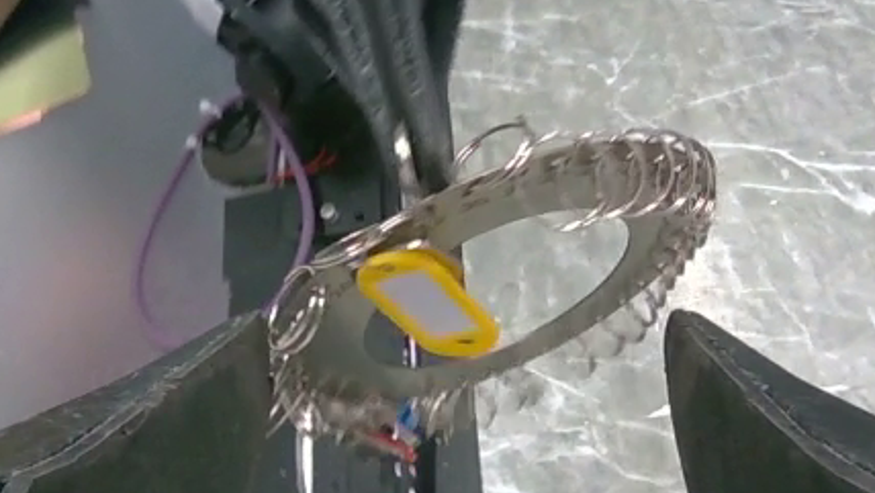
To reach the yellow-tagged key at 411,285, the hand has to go left.
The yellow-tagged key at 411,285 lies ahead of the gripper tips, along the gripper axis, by 3.1 cm.
